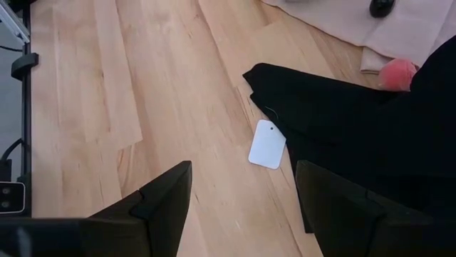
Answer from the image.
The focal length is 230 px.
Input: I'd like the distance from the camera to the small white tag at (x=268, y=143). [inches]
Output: 10.4 inches.
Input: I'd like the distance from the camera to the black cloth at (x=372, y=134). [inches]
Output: 9.1 inches.
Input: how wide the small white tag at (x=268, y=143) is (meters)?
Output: 0.036 meters.
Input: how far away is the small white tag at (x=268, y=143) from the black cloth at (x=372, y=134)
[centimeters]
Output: 10.6 centimeters.
